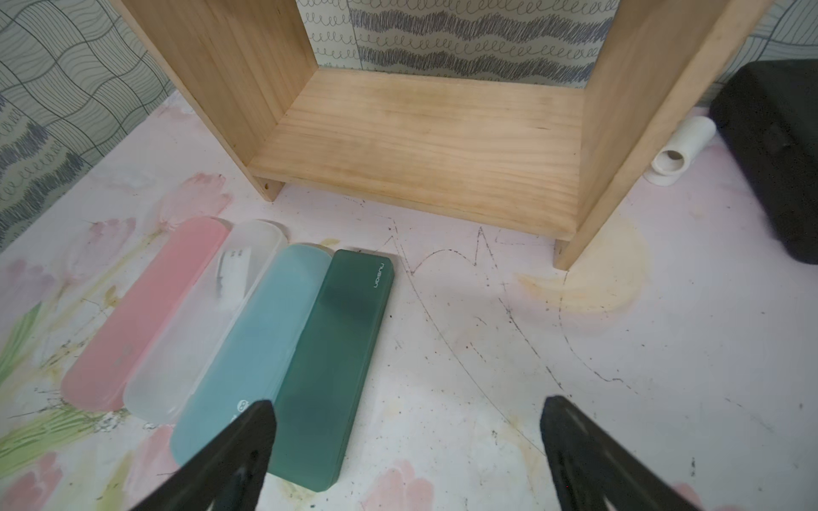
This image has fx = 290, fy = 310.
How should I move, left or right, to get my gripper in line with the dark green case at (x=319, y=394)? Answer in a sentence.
Relative to the gripper, the dark green case at (x=319, y=394) is on the left.

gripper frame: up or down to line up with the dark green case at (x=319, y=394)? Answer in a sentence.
For pointing at the dark green case at (x=319, y=394), the required vertical shift in the tool frame is down.

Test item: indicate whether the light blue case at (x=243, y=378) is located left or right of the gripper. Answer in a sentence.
Relative to my fingers, the light blue case at (x=243, y=378) is on my left.

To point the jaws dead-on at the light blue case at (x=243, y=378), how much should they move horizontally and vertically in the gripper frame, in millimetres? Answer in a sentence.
The alignment correction needed for the light blue case at (x=243, y=378) in the gripper's frame is 158 millimeters to the left and 140 millimeters down.

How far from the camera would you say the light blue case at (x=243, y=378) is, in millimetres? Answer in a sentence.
Measured from the camera, the light blue case at (x=243, y=378) is 277 millimeters away.

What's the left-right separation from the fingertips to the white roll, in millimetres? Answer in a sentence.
In the left-right direction, the white roll is displaced from the claw by 303 millimeters to the right.

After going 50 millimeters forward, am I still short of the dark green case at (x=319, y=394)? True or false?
True.

